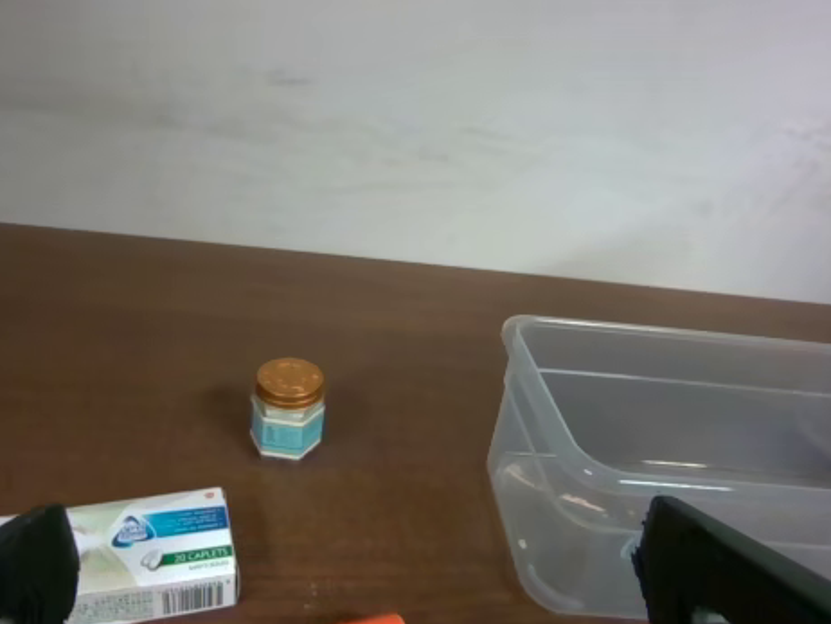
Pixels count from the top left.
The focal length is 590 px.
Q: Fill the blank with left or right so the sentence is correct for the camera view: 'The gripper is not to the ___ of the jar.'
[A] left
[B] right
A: [A] left
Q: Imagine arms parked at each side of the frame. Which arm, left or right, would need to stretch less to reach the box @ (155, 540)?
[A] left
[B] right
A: [A] left
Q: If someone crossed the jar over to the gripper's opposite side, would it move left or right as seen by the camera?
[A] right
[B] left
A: [A] right
